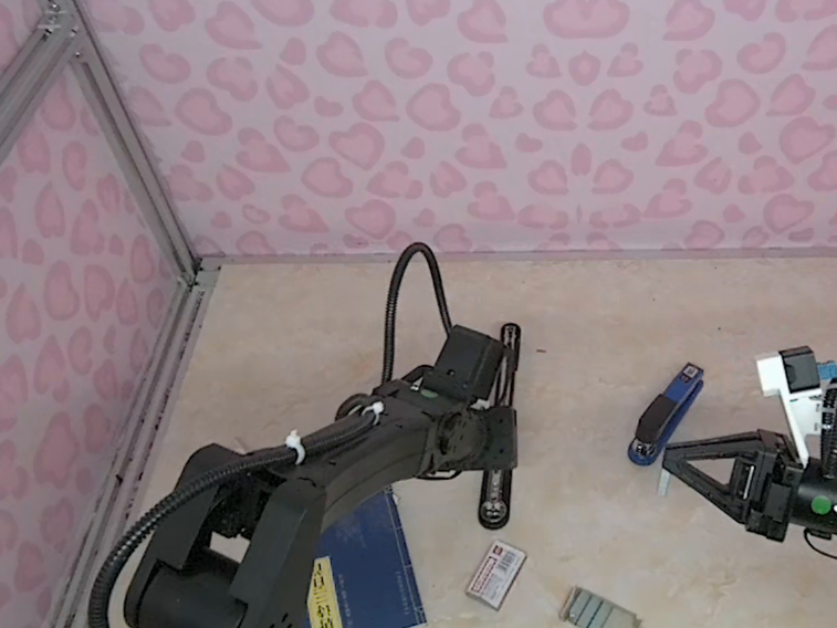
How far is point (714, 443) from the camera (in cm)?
67.6
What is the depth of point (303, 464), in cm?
54.8
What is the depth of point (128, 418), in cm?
110.2
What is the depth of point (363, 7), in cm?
96.6
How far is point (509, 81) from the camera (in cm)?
104.2
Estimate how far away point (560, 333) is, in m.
1.156
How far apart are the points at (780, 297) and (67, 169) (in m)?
0.943
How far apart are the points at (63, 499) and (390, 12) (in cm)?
68.8
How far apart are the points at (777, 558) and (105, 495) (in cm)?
81.6
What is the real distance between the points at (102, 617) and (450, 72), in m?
0.765
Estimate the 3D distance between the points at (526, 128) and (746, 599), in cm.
64.3
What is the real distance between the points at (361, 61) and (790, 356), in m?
0.655
